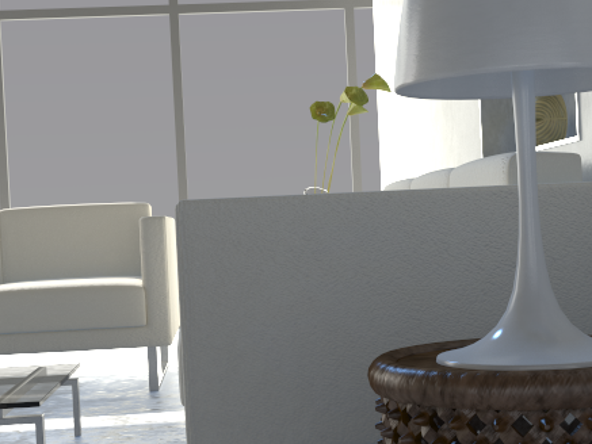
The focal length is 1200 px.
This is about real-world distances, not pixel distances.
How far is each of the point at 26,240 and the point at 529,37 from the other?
11.3 feet

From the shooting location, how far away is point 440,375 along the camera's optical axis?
145 centimetres

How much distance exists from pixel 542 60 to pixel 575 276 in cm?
74

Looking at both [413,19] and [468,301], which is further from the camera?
[468,301]

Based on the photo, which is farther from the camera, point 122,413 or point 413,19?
point 122,413

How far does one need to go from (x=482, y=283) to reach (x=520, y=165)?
20.0 inches

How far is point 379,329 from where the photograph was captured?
6.77 feet

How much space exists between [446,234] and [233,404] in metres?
0.47

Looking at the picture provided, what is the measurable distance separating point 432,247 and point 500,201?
143mm

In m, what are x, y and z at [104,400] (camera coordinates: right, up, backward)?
(-0.62, -0.58, -3.90)

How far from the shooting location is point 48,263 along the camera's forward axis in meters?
4.61

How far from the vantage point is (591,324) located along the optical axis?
6.85 ft

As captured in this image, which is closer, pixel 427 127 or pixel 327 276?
pixel 327 276

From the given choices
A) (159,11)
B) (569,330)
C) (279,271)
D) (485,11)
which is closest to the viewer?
(485,11)

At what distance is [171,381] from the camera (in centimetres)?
431

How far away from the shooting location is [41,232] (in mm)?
4605

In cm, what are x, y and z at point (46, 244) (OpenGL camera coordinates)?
(-95, -9, -460)

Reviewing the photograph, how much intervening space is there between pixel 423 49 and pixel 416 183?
1.64 meters

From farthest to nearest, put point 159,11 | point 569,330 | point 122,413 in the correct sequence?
point 159,11 > point 122,413 > point 569,330

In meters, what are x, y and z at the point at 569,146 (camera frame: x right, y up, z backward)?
(0.59, 0.16, -2.57)

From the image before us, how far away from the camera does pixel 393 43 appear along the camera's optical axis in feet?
16.5

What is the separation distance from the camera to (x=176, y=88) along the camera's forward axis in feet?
21.6

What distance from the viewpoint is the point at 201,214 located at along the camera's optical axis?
205 centimetres
